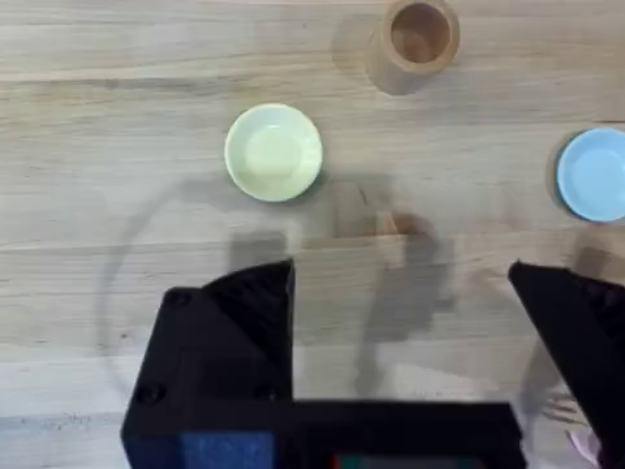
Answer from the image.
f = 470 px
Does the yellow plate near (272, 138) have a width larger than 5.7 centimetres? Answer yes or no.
Yes
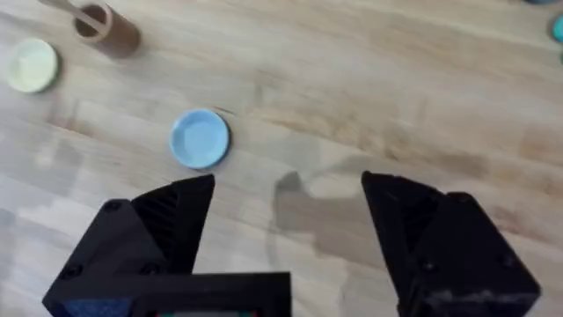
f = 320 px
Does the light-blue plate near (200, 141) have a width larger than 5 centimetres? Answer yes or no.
Yes
